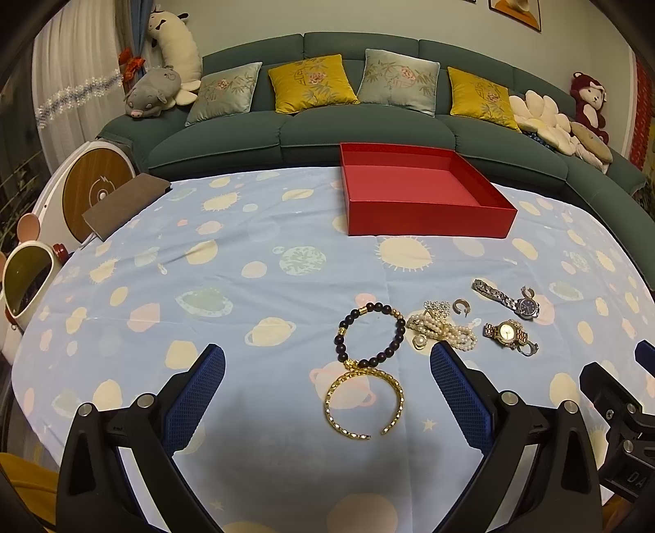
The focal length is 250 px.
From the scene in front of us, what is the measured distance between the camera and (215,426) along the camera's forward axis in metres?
0.15

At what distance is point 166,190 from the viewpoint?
18.11 inches

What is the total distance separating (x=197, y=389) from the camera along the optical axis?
3.24 inches

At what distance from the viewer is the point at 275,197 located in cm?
39.2

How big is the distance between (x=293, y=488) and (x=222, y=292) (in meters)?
0.20

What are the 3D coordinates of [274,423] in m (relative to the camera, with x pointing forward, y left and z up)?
(0.160, 0.040, -0.108)

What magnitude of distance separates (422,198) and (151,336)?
1.367 ft

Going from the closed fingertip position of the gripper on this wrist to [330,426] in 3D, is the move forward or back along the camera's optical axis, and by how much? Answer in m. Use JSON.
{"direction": "forward", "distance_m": 0.028}

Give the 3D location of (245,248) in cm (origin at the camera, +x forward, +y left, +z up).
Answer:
(30.2, 10.3, 3.4)

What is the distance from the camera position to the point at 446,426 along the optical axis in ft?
0.49

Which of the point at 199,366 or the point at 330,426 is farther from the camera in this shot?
the point at 330,426

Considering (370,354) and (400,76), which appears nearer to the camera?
(370,354)

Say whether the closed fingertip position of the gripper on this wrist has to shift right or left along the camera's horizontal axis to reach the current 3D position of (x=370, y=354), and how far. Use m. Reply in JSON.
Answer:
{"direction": "right", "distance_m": 0.034}

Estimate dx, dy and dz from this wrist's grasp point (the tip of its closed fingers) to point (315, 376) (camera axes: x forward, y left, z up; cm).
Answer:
(5.7, 1.0, -4.4)

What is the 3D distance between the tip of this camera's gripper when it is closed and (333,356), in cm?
7.6

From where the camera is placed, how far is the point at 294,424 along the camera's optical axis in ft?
0.53

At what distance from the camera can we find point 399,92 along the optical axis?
1008 millimetres

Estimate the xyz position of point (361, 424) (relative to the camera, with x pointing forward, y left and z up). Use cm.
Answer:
(15.9, -2.3, -10.7)

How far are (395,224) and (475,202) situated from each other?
0.665ft

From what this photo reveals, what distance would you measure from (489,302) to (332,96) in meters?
1.23

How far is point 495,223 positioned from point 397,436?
290mm

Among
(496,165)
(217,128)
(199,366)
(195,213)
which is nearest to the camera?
(199,366)

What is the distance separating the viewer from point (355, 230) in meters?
0.30

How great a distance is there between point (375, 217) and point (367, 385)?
18.8 centimetres

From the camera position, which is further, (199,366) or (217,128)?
(217,128)

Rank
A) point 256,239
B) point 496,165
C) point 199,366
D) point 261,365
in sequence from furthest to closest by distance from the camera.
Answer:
point 496,165, point 256,239, point 261,365, point 199,366

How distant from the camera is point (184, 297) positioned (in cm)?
24.7
